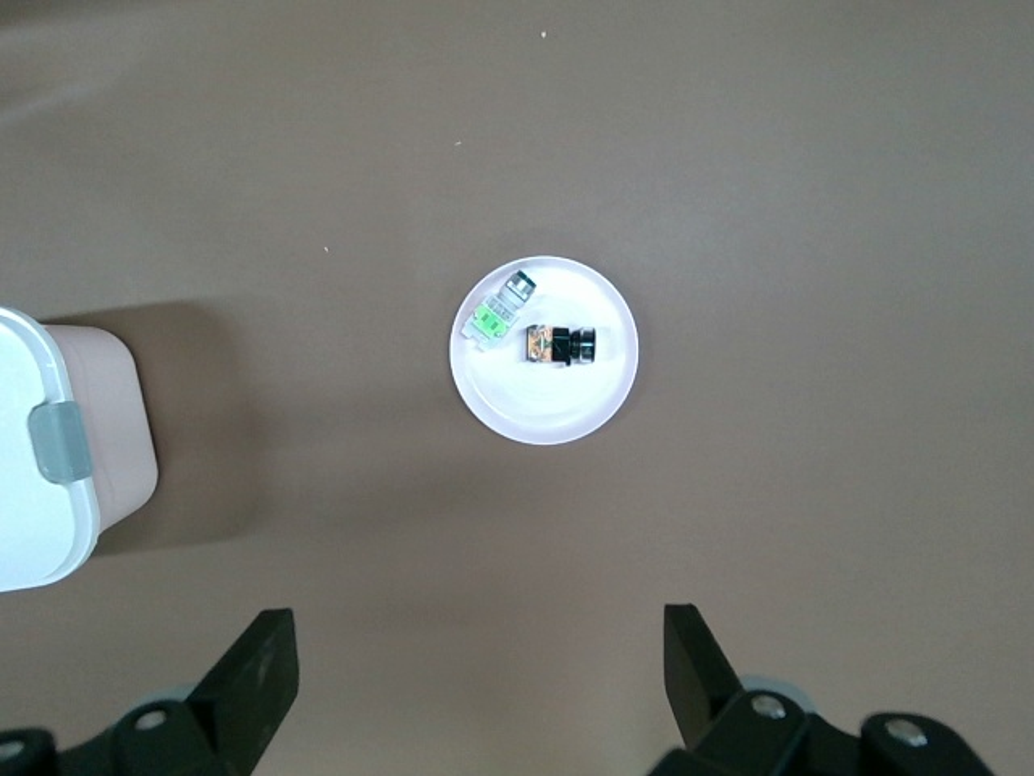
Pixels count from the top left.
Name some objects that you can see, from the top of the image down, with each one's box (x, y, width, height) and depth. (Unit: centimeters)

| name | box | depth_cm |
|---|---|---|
| white plate | [449, 255, 189, 190] | 63.0 |
| small glass bottle | [462, 272, 74, 79] | 59.7 |
| white plastic container | [0, 307, 158, 285] | 50.2 |

